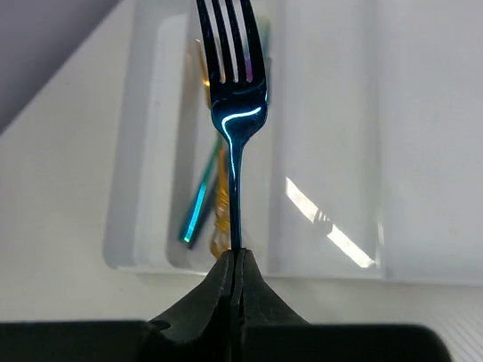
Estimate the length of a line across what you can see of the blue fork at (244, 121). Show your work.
Physical size ~ 1.9 cm
Edge pixels: (214, 126), (265, 119)
Size in the image = sqrt((265 - 214)**2 + (126 - 119)**2) = 51 px
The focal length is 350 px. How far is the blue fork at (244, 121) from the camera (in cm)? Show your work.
Distance from the camera = focal length * physical size / size in the image = 350 * 1.9 / 51 = 13.0 cm
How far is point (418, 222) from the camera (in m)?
0.254
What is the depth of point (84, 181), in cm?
36.4
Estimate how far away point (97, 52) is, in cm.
39.5
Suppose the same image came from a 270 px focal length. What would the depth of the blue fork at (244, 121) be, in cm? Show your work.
Distance from the camera = focal length * physical size / size in the image = 270 * 1.9 / 51 = 10.1 cm
